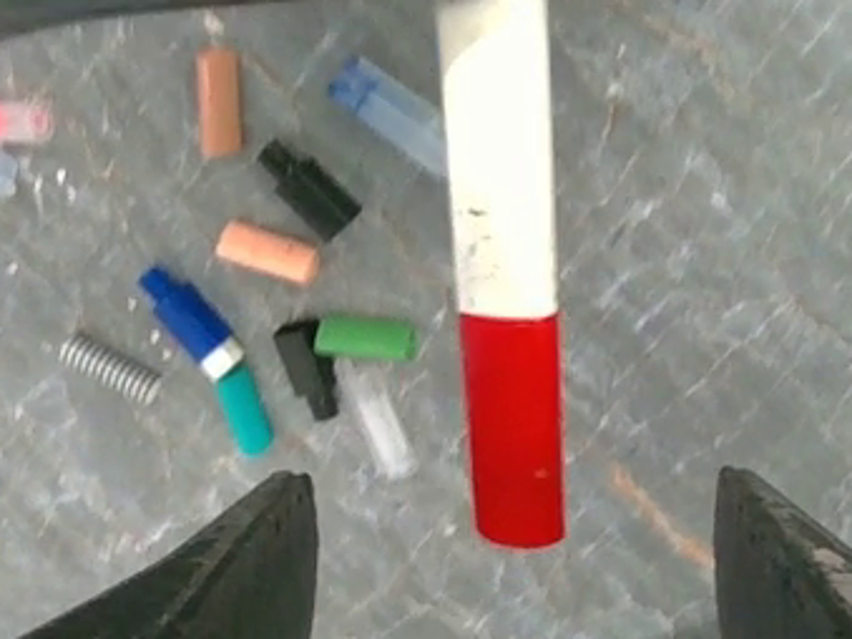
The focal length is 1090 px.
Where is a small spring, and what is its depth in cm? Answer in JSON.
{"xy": [91, 358], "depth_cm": 37.6}
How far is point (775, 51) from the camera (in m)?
0.29
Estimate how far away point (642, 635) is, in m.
0.38
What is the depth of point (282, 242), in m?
0.34
